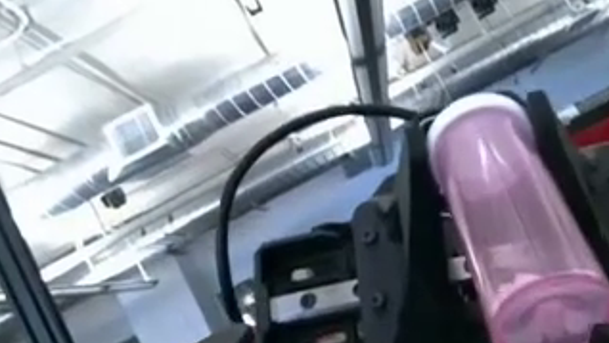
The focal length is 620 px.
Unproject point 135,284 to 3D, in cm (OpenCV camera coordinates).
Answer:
(-144.7, 98.3, 539.4)

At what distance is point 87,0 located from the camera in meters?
3.11

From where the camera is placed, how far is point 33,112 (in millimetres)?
3651

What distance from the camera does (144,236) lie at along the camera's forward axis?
495.9cm

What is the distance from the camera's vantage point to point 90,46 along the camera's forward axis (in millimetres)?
3374

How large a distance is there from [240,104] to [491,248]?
3.97 m

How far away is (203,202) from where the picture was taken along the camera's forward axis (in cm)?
503.8

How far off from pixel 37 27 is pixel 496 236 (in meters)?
3.35

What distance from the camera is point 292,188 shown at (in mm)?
5231

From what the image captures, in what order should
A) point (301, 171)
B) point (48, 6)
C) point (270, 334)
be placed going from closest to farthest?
point (270, 334), point (48, 6), point (301, 171)

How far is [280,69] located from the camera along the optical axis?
13.069 feet

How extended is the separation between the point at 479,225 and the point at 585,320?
28 mm

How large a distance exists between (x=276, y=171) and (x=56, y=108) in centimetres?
184.4

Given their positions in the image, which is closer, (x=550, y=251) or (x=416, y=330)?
(x=550, y=251)

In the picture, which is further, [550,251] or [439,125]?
[439,125]

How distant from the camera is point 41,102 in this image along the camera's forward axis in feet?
11.88

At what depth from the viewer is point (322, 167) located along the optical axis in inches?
205.44

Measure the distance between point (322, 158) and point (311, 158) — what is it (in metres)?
0.10

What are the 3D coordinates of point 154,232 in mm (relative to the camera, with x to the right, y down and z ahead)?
(-1170, 494, 4964)

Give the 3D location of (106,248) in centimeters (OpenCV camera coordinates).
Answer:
(-149.8, 59.5, 482.0)

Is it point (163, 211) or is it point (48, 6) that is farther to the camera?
point (163, 211)

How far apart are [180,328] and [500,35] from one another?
3538 mm

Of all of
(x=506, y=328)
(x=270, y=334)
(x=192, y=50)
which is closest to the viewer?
(x=506, y=328)
